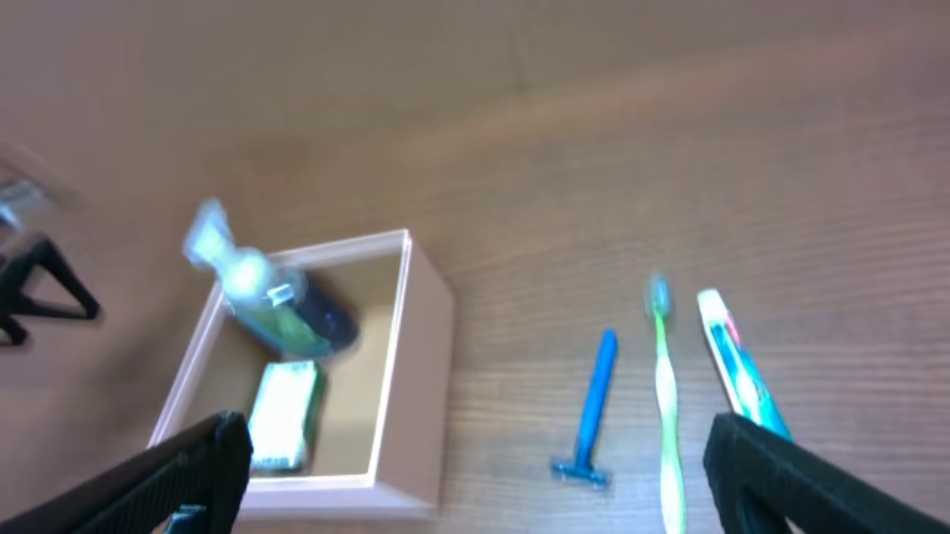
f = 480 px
- Tell me whether the bottle at column 278, row 304 is left or right of the end effector.
- left
- The gripper needs to line up with the green toothbrush at column 658, row 289; what side-to-side move does that take?
- 0.146 meters right
- Are the gripper fingertips closer than 0.4 meters to the blue handle at column 598, row 390? True or false?
- true
- Compute the depth of the green toothbrush at column 658, row 289 in camera coordinates.
- 0.379 meters
- With 0.6 meters more along my pointing direction, would I still be short of the bottle at column 278, row 304? True or false?
- false
